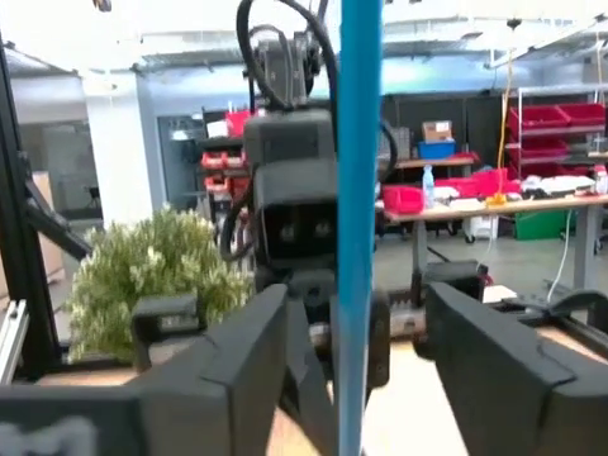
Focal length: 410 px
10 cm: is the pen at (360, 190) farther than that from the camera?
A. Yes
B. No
B
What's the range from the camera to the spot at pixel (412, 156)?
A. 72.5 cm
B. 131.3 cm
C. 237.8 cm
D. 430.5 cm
D
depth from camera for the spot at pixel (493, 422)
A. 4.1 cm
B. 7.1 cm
B
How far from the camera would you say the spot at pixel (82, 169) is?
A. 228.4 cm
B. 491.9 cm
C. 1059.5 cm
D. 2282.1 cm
B
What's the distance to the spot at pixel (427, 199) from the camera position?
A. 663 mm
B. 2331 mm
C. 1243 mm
B
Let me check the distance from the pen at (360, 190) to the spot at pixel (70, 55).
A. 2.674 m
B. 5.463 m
B
